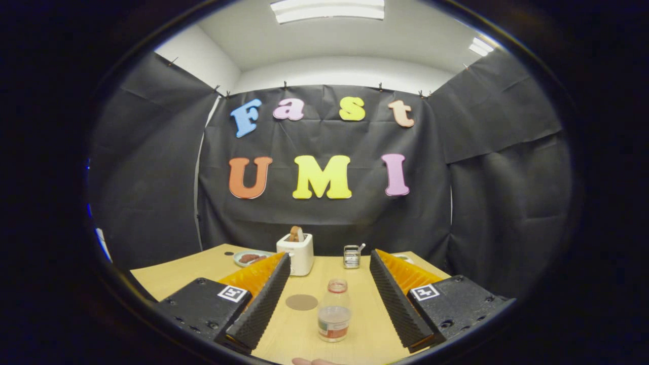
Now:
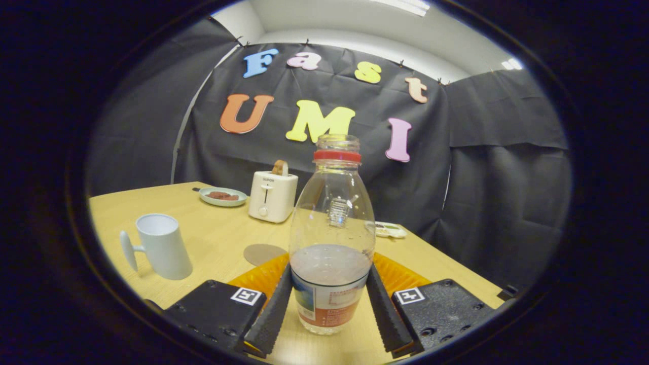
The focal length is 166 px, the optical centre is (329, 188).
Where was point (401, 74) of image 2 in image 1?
[383, 100]
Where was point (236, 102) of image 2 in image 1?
[238, 167]
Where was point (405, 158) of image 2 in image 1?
[405, 191]
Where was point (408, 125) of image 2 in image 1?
[402, 157]
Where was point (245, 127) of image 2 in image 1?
[254, 192]
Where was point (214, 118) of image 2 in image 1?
[223, 185]
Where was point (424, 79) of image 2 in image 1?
[406, 99]
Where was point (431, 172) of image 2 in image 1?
[433, 195]
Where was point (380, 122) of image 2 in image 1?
[374, 161]
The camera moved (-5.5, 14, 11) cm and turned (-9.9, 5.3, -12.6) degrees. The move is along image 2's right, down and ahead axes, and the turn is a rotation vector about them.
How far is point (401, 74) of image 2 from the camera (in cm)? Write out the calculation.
In image 1: (383, 100)
Lens distortion: too large to triangulate
Depth ≈ 87.5 cm
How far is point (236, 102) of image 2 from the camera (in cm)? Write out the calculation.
In image 1: (238, 167)
Lens distortion: too large to triangulate
Depth ≈ 78.2 cm
